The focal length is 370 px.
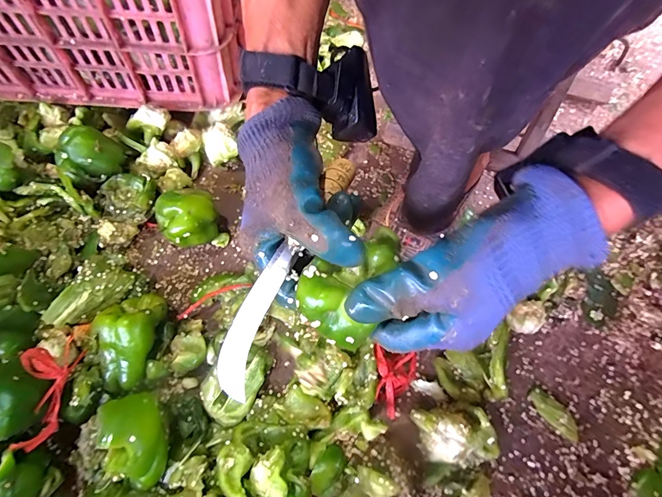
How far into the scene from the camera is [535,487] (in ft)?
1.243

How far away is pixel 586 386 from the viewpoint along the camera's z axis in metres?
0.425

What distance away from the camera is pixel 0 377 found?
1.009 ft

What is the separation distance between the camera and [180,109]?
53.2 cm

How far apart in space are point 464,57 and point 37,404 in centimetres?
43.0

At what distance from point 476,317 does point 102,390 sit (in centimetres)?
37.5

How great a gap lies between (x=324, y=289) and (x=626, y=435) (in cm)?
38.1

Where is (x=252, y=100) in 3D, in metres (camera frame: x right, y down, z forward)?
(-0.057, -0.107, 0.265)

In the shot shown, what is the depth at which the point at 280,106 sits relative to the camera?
0.835ft

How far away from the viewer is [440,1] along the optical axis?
0.342 ft

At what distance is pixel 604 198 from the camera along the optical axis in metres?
0.208

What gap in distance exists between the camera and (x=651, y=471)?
0.384m

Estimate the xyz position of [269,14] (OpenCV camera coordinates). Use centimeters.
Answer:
(-4.5, -16.9, 26.7)

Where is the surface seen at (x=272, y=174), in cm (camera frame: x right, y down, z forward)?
(-4.0, -5.0, 24.7)

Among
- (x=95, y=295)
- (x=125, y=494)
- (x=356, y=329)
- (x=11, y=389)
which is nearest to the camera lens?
(x=356, y=329)

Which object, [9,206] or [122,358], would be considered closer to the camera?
[122,358]

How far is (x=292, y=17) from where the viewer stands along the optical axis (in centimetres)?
27.1

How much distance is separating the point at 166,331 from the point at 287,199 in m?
0.262

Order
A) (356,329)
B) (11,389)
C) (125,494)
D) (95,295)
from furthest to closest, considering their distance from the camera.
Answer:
1. (95,295)
2. (125,494)
3. (11,389)
4. (356,329)

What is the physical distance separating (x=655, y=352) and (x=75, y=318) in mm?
649

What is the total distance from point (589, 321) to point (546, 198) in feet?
1.051

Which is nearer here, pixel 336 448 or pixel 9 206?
pixel 336 448

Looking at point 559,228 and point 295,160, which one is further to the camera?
point 295,160
